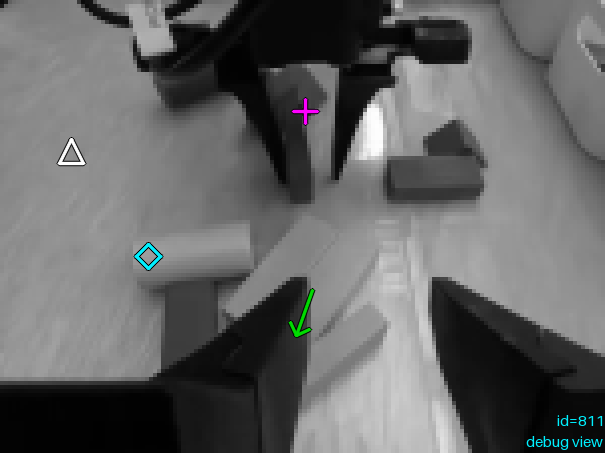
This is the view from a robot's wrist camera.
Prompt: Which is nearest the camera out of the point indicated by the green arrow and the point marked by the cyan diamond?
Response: the point indicated by the green arrow

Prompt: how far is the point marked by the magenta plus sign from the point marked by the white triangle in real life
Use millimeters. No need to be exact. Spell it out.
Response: one hundred seventy-five millimetres

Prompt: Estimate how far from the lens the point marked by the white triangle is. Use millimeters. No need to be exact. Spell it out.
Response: three hundred seven millimetres

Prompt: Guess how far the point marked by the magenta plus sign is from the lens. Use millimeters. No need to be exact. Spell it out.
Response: three hundred eighteen millimetres

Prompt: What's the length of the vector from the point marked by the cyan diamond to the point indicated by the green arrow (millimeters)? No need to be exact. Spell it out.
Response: one hundred fifty-six millimetres

